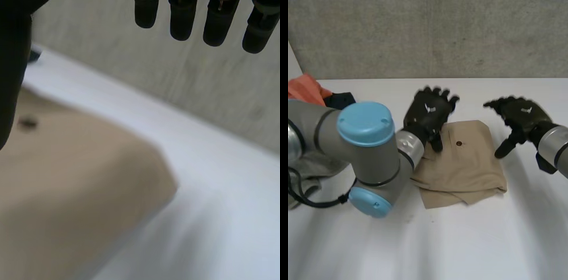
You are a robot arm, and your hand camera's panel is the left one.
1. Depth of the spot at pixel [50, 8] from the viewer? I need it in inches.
32.5 inches from the camera.
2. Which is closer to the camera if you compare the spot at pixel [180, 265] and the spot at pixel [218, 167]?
The nearer one is the spot at pixel [180, 265].
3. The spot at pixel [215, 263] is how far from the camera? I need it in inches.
Roughly 9.3 inches.
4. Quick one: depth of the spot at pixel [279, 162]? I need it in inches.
That's 21.3 inches.
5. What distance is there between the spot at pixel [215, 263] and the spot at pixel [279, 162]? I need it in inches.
Around 15.1 inches.
